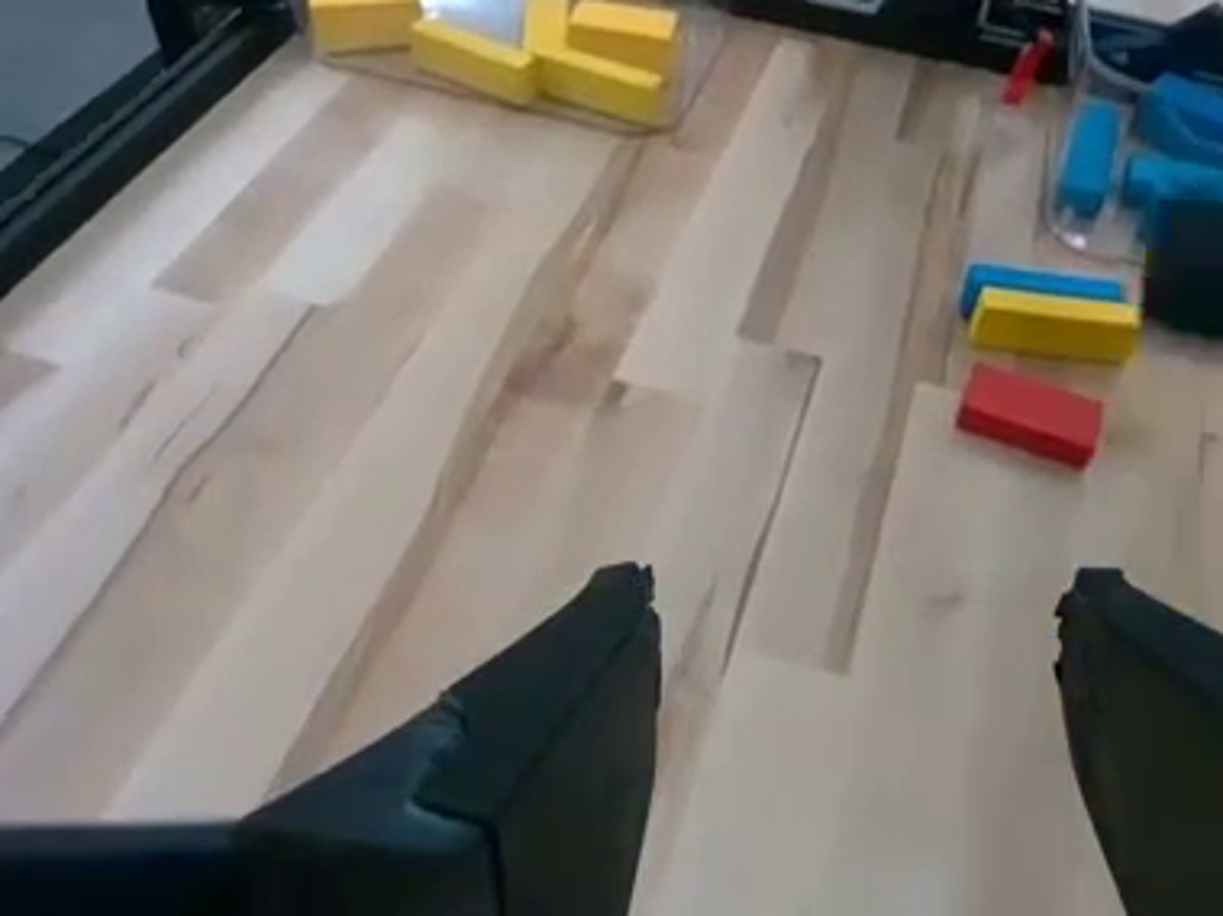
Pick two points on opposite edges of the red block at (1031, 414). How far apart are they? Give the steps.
Physical span ≈ 6.0 cm
Edge pixels: (967, 393), (1098, 437)
Apparent span = √((1098 - 967)² + (437 - 393)²) = 138 px
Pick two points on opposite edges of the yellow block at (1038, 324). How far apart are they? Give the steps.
Physical span ≈ 7.5 cm
Edge pixels: (977, 316), (1137, 337)
Apparent span = √((1137 - 977)² + (337 - 316)²) = 161 px
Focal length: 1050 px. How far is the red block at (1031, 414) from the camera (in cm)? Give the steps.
Depth = focal length × physical span / apparent span = 1050 × 6.0 / 138 = 45.7 cm
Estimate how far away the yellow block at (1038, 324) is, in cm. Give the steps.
Depth = focal length × physical span / apparent span = 1050 × 7.5 / 161 = 48.9 cm
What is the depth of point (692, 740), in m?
0.364
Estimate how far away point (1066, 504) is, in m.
0.445
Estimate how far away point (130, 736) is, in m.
0.346
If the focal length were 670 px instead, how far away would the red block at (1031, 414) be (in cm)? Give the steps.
Depth = focal length × physical span / apparent span = 670 × 6.0 / 138 = 29.1 cm
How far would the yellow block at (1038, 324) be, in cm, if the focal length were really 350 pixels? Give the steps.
Depth = focal length × physical span / apparent span = 350 × 7.5 / 161 = 16.3 cm
